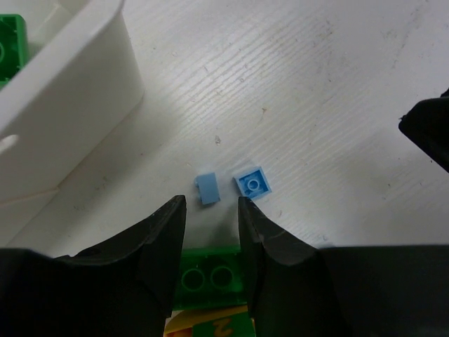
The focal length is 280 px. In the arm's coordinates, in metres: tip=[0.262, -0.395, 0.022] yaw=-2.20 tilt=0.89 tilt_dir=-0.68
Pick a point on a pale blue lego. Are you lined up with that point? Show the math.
Pale blue lego: at (253, 184)
Spot straight below the gripper: (214, 200)
Gap right in the image ≈ 0.022 m
Gap up in the image ≈ 0.009 m
Image right, in the arm's axes = (cos(yaw), sin(yaw)) = (cos(-2.20), sin(-2.20)) = (-0.589, -0.808)
Image up, in the arm's axes = (-sin(yaw), cos(yaw)) = (0.808, -0.589)
Move = gap right × image right + gap up × image up = 0.022 × (-0.589, -0.808) + 0.009 × (0.808, -0.589) = (-0.006, -0.023) m
Goal = tip + move = (0.262, -0.395) + (-0.006, -0.023) = (0.256, -0.418) m
Distance to move = √((-0.006)² + (-0.023)²) = 0.024 m
Lined up (within 0.02 m)? 0.024 ≥ 0.02, so no
